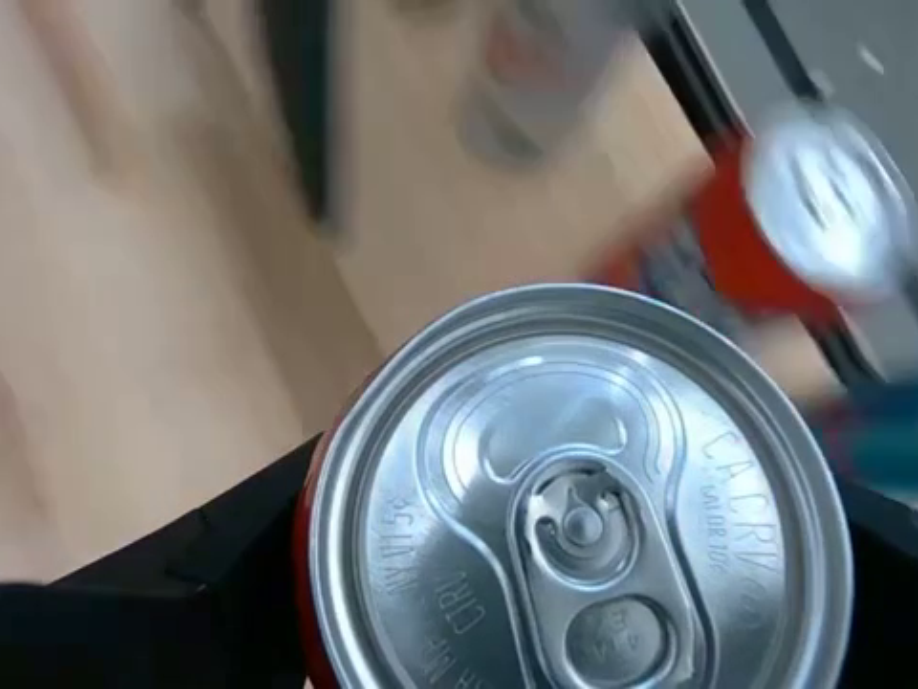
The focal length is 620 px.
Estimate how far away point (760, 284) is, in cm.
18.5
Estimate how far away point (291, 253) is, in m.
0.316
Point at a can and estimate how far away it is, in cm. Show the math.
Pixel: (572, 527)
Edges: (306, 486), (832, 486)
Span in pixels = 832 − 306 = 526 px
Actual span ≈ 5.6 cm
Distance = focal length × actual span / span in pixels = 620 × 5.6 / 526 = 6.6 cm
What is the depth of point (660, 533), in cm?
6.3
